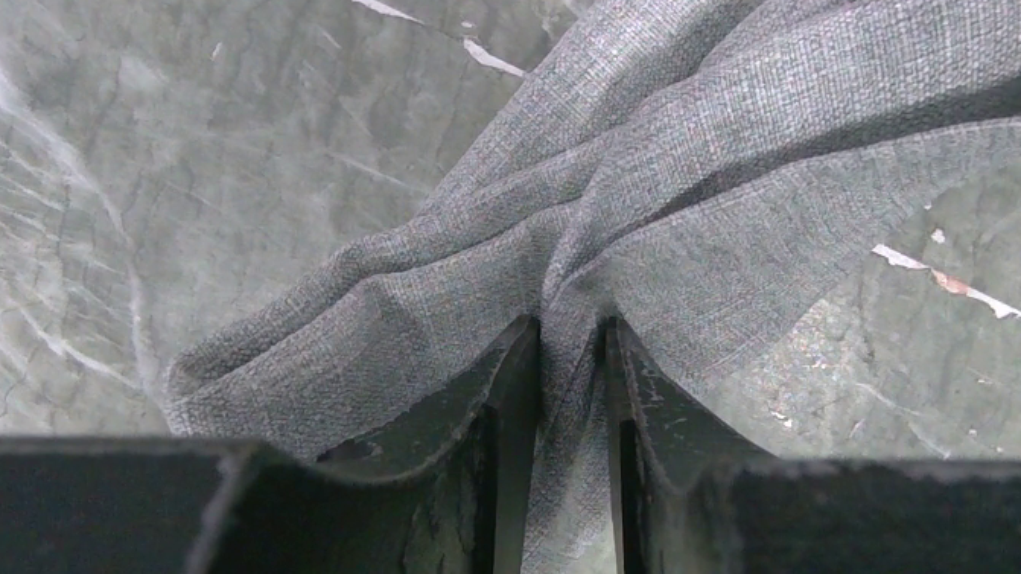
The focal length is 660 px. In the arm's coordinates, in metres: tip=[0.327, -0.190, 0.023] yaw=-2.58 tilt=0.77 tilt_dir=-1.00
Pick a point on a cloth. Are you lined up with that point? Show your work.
Cloth: pixel (848, 38)
Going straight down, the gripper lands at: (571, 329)
Gap right in the picture ≈ 0.052 m
Gap up in the picture ≈ 0.060 m
Picture right, in the arm's axes = (cos(yaw), sin(yaw)) = (cos(-2.58), sin(-2.58)) = (-0.846, -0.533)
Picture up, in the arm's axes = (-sin(yaw), cos(yaw)) = (0.533, -0.846)
Move = gap right × picture right + gap up × picture up = 0.052 × (-0.846, -0.533) + 0.060 × (0.533, -0.846) = (-0.012, -0.078) m
Target = tip + move = (0.327, -0.190) + (-0.012, -0.078) = (0.315, -0.268) m
Distance to move = √((-0.012)² + (-0.078)²) = 0.079 m
Lined up (within 0.02 m)? 0.079 ≥ 0.02, so no
